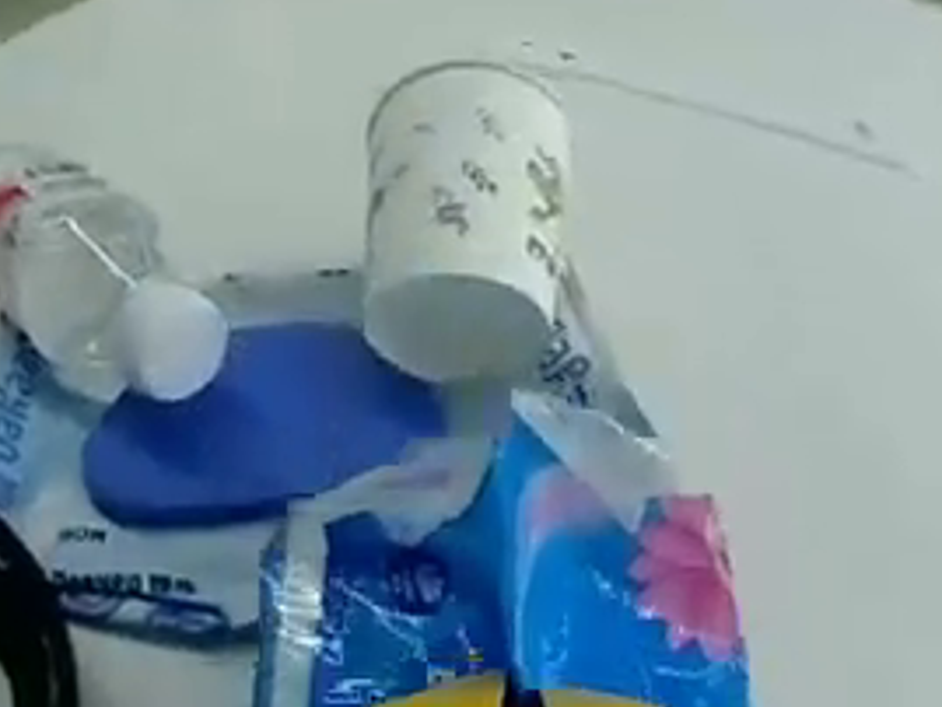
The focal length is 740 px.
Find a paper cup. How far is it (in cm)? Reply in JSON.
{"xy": [467, 138], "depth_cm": 20.7}
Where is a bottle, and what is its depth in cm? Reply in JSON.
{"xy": [71, 274], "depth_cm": 19.9}
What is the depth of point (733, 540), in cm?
20.1
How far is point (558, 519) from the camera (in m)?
0.129
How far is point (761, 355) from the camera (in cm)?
25.8
